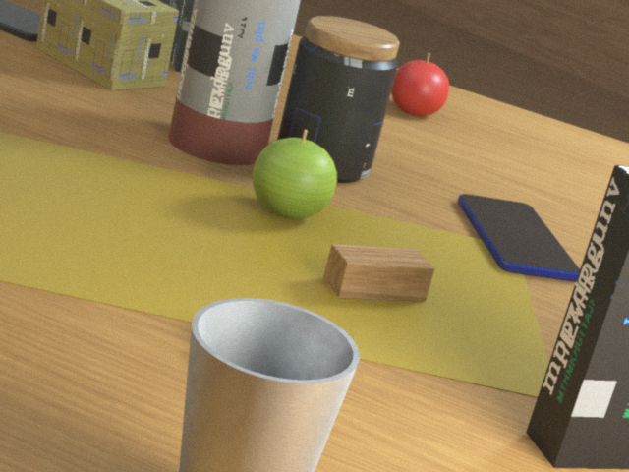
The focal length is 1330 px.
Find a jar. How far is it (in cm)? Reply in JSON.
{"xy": [341, 91], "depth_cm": 112.4}
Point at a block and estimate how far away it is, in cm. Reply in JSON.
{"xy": [378, 272], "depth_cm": 94.5}
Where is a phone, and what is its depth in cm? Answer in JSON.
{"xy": [518, 238], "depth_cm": 111.3}
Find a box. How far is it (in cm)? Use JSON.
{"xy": [110, 39], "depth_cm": 124.6}
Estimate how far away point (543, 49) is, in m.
4.919
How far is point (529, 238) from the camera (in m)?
1.118
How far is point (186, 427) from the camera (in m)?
0.628
